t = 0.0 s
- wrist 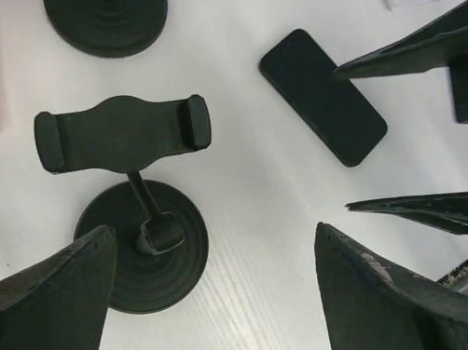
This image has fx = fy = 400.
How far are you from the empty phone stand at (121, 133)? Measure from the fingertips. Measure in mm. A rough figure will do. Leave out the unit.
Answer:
72
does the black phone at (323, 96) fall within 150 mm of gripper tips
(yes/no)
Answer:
No.
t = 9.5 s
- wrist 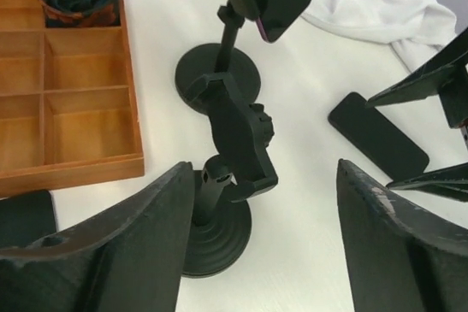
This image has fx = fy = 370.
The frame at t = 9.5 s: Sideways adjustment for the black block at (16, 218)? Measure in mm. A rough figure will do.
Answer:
236 to the left
